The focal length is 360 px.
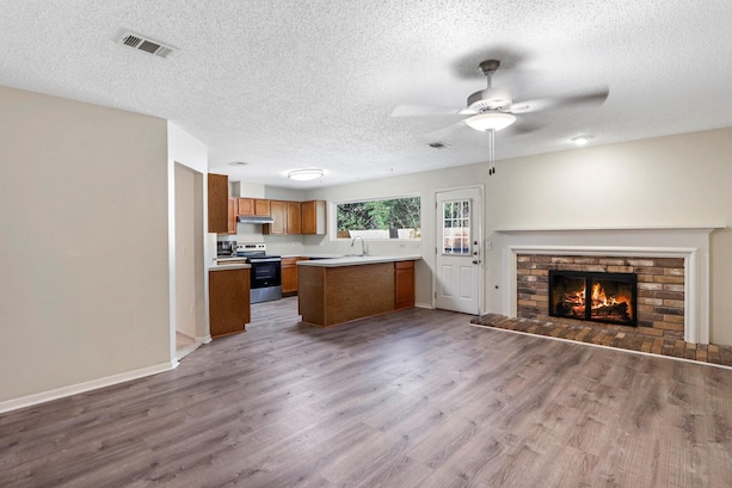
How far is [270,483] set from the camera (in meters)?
1.88

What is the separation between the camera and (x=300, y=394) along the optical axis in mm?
2959

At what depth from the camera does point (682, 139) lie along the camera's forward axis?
4.28m

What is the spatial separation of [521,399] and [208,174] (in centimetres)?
437

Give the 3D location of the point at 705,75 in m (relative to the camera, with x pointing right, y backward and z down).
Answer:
(2.53, -2.73, -1.25)

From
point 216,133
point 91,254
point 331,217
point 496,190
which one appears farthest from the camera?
point 331,217

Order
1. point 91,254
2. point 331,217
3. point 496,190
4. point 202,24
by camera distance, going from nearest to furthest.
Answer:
1. point 202,24
2. point 91,254
3. point 496,190
4. point 331,217

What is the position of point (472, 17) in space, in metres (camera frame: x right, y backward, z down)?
(0.58, -1.98, -1.23)

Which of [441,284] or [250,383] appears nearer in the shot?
[250,383]

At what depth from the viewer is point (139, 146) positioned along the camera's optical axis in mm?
3398

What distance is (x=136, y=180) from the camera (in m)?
3.37

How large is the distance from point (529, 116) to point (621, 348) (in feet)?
8.99

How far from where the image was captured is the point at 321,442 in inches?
89.3

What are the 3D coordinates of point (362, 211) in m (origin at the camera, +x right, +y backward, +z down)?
(-0.09, -8.39, -0.74)

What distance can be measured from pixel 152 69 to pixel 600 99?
11.9 ft

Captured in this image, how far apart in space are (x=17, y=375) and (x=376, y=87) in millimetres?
3594

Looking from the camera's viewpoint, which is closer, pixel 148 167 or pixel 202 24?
pixel 202 24

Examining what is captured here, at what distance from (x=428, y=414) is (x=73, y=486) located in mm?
2112

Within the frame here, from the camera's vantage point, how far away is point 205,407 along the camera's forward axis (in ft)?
8.99

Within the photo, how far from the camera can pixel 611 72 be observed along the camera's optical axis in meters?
2.67

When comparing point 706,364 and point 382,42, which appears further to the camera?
point 706,364

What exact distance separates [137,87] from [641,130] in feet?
16.7

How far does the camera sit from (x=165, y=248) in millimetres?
3548
